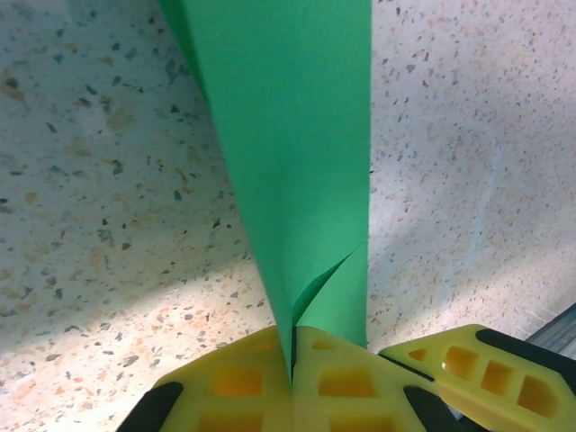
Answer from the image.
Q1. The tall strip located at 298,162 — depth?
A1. Its depth is about 0.113 m.

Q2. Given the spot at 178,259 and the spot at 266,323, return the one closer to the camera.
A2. The nearer one is the spot at 178,259.

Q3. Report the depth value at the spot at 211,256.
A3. About 0.109 m from the camera.

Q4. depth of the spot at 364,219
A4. Its depth is about 0.143 m.

